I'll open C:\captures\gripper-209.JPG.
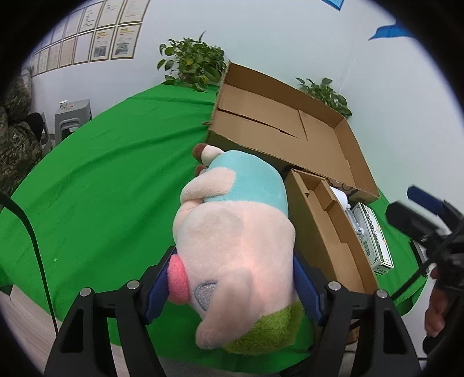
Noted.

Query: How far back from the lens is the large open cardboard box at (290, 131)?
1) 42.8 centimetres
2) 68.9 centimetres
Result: 1
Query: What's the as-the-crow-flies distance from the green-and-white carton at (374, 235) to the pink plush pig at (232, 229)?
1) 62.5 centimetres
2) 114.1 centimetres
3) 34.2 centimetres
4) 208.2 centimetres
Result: 3
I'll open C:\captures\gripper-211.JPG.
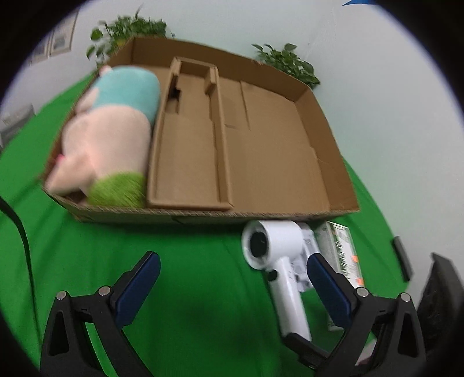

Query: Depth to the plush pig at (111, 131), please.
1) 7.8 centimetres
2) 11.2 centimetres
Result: 2
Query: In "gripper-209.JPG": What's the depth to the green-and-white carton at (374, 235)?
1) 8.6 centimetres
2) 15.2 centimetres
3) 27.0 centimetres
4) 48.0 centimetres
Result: 3
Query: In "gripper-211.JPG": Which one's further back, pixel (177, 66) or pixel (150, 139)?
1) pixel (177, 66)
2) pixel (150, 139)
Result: 1
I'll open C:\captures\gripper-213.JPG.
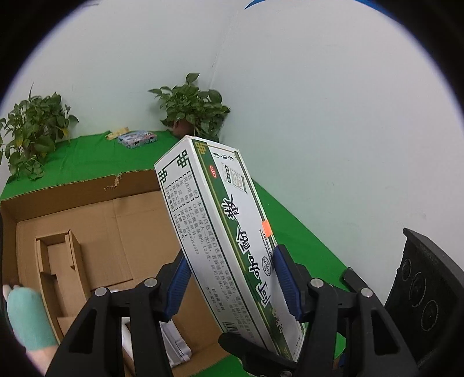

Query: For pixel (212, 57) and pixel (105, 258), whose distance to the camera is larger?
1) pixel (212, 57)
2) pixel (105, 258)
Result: 1
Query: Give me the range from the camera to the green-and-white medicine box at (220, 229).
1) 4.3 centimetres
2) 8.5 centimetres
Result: 2
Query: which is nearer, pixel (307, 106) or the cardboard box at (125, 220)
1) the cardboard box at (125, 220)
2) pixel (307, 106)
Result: 1
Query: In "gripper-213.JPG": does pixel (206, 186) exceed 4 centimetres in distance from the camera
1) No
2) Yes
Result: 2
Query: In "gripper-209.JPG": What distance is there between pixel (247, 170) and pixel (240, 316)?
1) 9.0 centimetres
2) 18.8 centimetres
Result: 1
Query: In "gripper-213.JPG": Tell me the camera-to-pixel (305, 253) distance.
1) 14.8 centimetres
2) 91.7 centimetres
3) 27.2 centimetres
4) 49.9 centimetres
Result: 4
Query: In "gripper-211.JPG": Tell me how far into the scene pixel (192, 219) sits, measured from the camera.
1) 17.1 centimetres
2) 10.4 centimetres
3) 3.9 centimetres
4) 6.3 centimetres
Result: 1
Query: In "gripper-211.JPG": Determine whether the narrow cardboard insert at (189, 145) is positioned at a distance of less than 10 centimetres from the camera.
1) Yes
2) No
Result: 2
